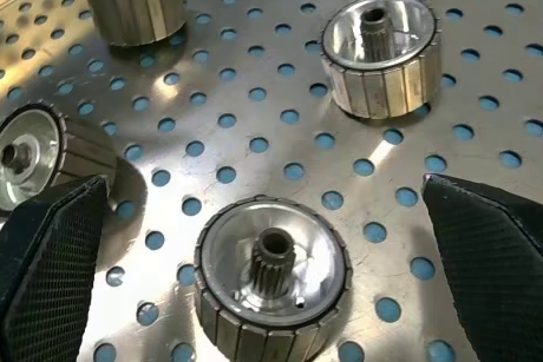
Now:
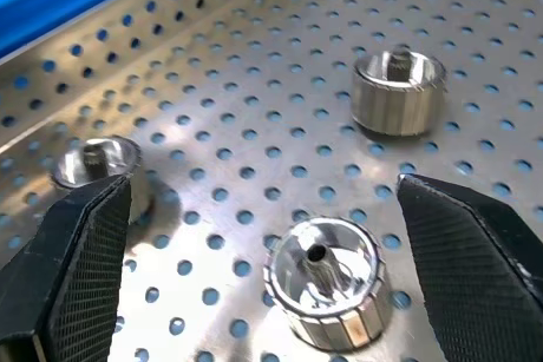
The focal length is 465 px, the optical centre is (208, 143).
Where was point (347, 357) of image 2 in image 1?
[399, 128]
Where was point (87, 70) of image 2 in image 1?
out of view
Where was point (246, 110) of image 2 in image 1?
out of view
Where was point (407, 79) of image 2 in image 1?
out of view
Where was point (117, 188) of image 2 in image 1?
on the gripper
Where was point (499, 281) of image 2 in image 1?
on the gripper
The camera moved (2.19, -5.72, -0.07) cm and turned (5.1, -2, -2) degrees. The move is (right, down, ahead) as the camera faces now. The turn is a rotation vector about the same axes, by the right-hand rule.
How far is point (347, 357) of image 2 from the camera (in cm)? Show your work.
Match in image 1: (399, 128)
Lens distortion: small
With the camera's turn undone = (399, 128) rotated by (-5.1, 2, 2) degrees = (418, 177)
Shift in y = 177 - 357 = -180 px
Pixels from centre = 177 - 143 = 34 px
Depth = (focal length · move down - pixels from centre · move ahead) / shift = (465 · (-5.72) - 34 · (-0.07)) / (-180) = (-2659.8 - (-2.38)) / (-180) = -2657.42 / (-180) = 14.8 cm
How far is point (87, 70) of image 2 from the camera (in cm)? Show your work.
Match in image 1: out of view, so can't triangulate
Estimated depth ≈ 25.1 cm
